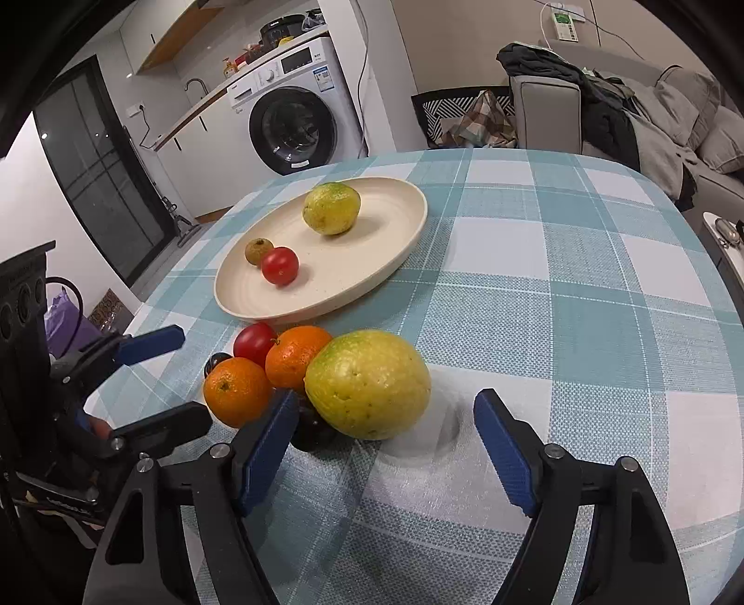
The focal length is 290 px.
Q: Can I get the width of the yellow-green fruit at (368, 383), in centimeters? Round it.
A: That'd be about 5 centimeters.
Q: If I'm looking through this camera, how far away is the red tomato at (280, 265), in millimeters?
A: 207 millimeters or so.
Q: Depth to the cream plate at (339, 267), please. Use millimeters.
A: Close to 220 millimeters.
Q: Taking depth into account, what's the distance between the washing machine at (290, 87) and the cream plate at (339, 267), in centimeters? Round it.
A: The distance is about 116 centimeters.
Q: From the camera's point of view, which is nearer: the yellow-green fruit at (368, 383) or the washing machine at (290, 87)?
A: The nearer one is the yellow-green fruit.
